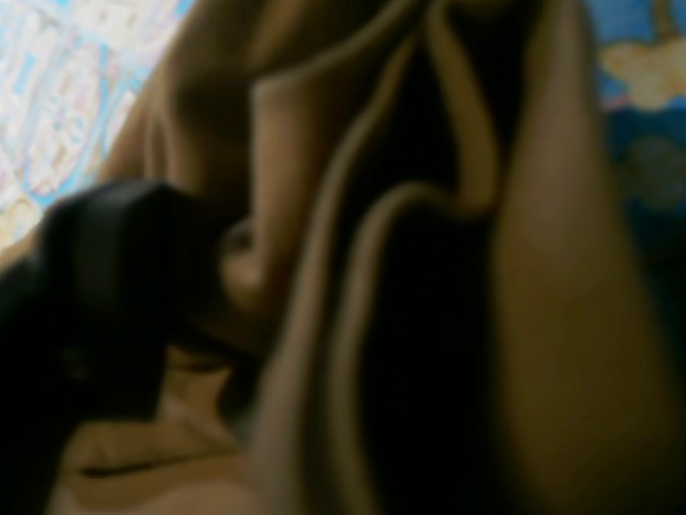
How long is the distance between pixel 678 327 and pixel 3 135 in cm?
34.5

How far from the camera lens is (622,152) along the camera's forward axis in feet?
0.33

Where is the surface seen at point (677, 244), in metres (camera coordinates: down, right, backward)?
(-0.002, 0.050, -0.093)

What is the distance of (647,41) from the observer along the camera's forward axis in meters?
0.10

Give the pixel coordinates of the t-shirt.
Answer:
(547, 296)

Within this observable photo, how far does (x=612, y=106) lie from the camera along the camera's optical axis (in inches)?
4.02

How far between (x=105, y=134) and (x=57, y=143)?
48 millimetres

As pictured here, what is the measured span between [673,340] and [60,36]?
12.02 inches

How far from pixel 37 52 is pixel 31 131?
5.3 cm

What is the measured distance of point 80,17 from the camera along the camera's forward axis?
0.27 metres

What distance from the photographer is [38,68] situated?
0.30m

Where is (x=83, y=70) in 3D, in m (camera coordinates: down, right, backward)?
(-0.089, -0.124, -0.258)

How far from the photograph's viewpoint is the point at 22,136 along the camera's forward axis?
11.58 inches

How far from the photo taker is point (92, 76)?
249 mm

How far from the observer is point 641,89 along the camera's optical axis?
0.327 ft
